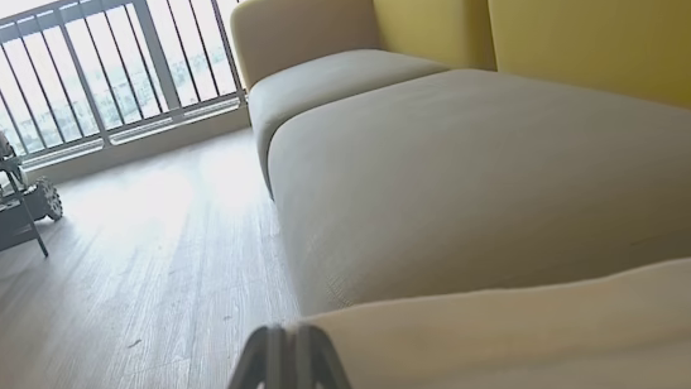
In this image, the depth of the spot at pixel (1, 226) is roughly 254.9 centimeters.
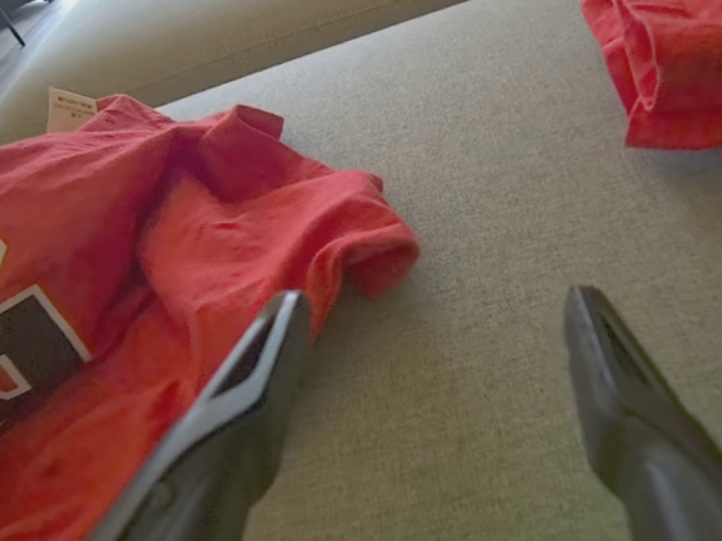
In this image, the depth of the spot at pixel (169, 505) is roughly 7.4 centimeters.
